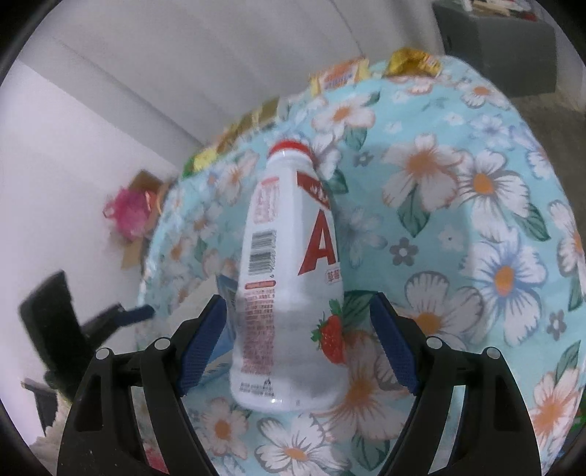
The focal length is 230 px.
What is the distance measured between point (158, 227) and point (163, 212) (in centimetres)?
3.3

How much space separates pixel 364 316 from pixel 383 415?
2.37 inches

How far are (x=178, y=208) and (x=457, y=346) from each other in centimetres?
37.0

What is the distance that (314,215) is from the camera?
0.124 m

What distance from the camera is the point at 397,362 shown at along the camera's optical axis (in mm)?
75

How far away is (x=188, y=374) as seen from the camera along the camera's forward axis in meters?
0.063

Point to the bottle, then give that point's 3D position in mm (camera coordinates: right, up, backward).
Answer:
[293, 278], at (-3, -17, -105)

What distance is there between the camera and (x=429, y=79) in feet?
0.489

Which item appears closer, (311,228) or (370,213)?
(311,228)

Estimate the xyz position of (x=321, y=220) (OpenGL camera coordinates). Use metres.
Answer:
(0.012, 0.012, -0.126)

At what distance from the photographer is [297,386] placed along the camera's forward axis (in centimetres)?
8.4

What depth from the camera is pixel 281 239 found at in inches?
4.53

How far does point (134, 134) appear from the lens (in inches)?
30.11

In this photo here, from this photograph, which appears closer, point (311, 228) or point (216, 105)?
point (311, 228)

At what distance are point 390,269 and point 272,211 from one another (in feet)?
0.247

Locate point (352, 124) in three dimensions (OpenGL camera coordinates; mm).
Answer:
(45, 101, -172)

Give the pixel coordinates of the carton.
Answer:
(225,293)

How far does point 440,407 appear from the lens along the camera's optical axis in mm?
41

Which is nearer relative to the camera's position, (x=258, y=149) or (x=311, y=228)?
(x=311, y=228)
